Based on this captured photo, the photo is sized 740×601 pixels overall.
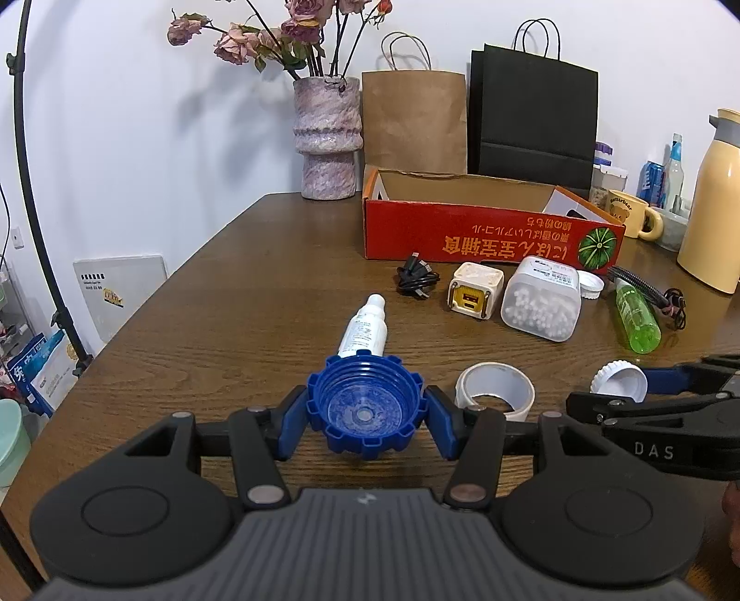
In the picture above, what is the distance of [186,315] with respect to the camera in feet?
0.97

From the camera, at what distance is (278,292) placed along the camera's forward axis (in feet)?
1.09

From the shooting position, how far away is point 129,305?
3.023ft

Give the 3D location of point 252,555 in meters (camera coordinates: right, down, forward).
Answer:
(-0.018, 0.038, 0.041)

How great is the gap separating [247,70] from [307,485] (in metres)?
0.79

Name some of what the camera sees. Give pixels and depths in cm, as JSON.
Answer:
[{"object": "red box", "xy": [486, 231], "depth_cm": 36.2}, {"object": "blue cap", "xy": [366, 412], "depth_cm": 14.9}, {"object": "table", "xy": [241, 296], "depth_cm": 32.4}]

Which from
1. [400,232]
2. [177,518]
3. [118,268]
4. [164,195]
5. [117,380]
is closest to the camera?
[177,518]

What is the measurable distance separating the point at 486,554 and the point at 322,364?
0.676 feet

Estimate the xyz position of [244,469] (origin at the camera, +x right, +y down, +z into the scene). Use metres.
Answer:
(-0.028, 0.036, 0.068)

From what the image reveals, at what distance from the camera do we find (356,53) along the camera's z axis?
0.58 m

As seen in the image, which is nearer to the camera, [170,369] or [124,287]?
[170,369]

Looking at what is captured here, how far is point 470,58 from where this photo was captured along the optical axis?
0.56m

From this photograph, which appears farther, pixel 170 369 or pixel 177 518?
pixel 170 369

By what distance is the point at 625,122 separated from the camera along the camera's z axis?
58.5 centimetres

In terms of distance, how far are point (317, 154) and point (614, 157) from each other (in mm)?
722

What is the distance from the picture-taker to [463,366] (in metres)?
0.24

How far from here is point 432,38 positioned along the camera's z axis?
0.55 metres

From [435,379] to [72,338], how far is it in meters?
0.79
